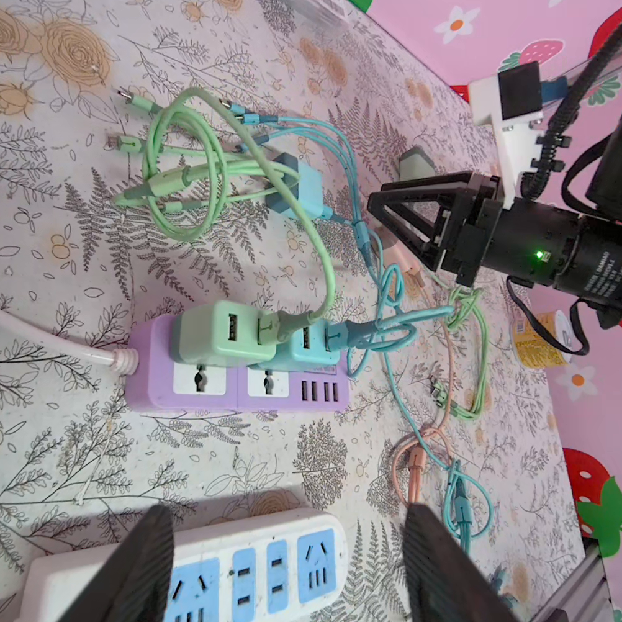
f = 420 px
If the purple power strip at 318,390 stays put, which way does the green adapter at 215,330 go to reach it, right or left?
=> right
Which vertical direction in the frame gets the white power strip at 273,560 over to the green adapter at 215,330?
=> up
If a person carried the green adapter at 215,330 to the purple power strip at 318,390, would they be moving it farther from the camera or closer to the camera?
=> farther
